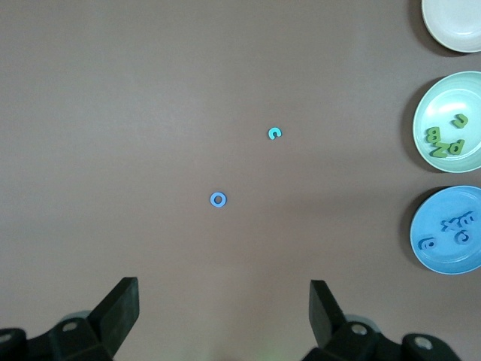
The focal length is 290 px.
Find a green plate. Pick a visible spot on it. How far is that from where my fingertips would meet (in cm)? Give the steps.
Where the fingertips would meet: pixel (224, 293), depth ≈ 16.4 cm
Green plate: pixel (441, 127), depth ≈ 59.7 cm
Ahead = object depth − fingertip depth = 59.7 − 16.4 = 43.3 cm
Right of the fingertips ≈ 42.1 cm
Down from the fingertips ≈ -17.9 cm
Straight-line distance = √(ahead² + right² + down²) = √(43.3² + 42.1² + (-17.9)²) = 63.0 cm
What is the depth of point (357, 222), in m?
0.64
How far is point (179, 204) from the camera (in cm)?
63.3
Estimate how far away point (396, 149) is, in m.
0.61
